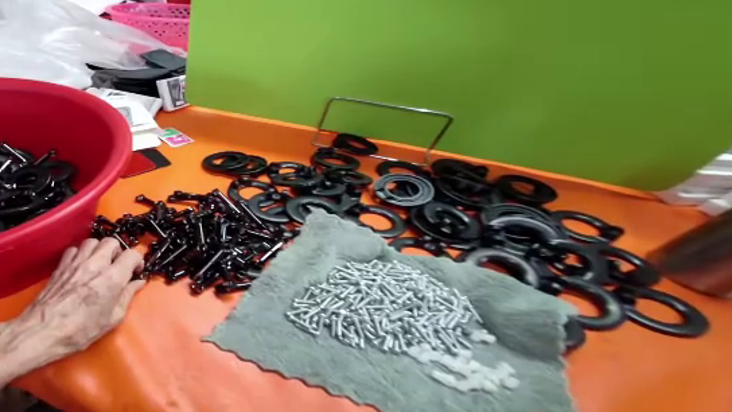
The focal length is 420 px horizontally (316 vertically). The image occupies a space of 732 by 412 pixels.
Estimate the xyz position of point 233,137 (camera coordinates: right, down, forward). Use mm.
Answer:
(-166, -125, 573)

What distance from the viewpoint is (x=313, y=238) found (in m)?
0.440

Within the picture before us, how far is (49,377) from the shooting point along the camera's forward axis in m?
0.255

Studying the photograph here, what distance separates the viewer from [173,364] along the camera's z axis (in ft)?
0.971

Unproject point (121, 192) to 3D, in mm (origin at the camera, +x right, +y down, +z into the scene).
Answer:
(-252, -16, 417)

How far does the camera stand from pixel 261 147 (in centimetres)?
56.2

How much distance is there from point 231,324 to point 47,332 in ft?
0.484

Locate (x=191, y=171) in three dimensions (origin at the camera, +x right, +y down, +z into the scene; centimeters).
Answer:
(-19.2, -5.2, 48.1)

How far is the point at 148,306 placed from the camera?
325 millimetres

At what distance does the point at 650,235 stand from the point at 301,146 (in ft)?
1.229

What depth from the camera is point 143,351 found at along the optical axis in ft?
0.965

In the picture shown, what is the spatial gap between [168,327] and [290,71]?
1.512 ft

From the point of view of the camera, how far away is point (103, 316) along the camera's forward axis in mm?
259

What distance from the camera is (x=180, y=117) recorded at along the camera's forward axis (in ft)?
1.928

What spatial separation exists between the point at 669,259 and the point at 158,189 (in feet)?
1.622

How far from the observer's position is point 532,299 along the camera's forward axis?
442 mm
